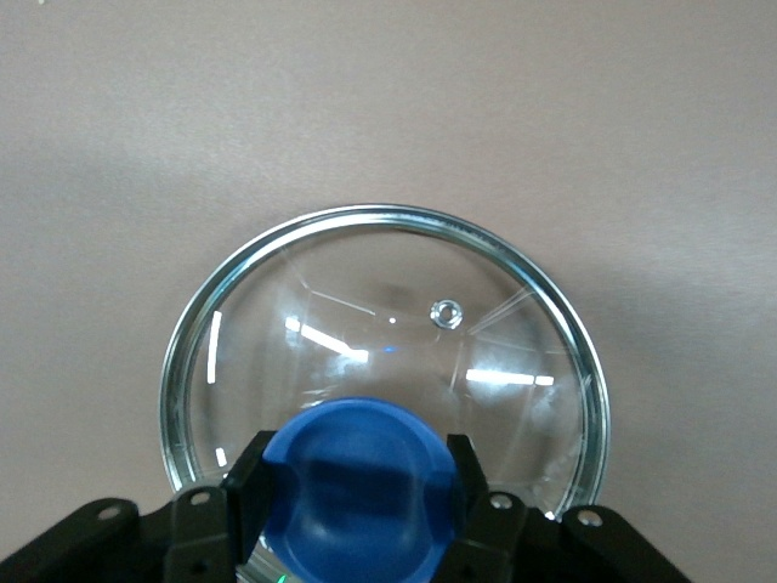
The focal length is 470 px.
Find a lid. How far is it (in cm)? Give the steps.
Location: (406, 306)
Edges: (172, 339), (600, 370)
Apparent size = √((600 - 172)² + (370 - 339)²) = 429 px
Actual size ≈ 16.1 cm
Depth = focal length × actual size / apparent size = 470 × 16.1 / 429 = 17.6 cm
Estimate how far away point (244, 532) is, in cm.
12.1
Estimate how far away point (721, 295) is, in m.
0.185
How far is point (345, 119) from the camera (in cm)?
18.4
